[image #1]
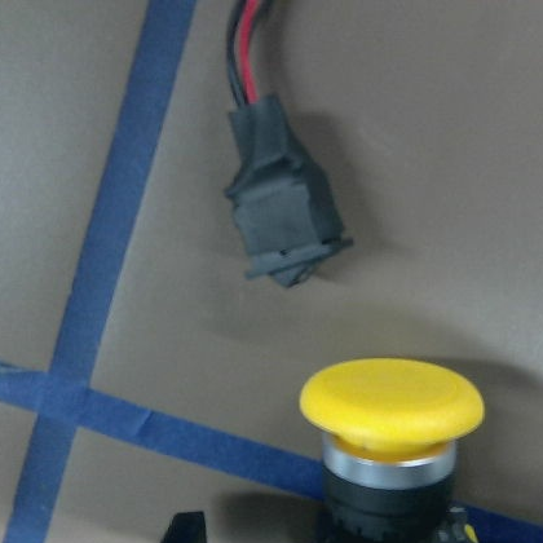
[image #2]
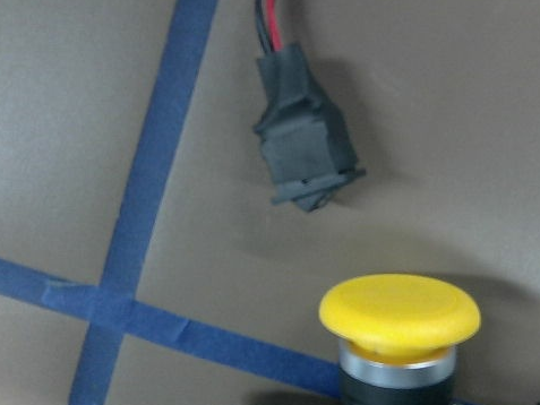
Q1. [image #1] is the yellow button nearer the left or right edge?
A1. right

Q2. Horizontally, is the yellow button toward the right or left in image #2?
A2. right

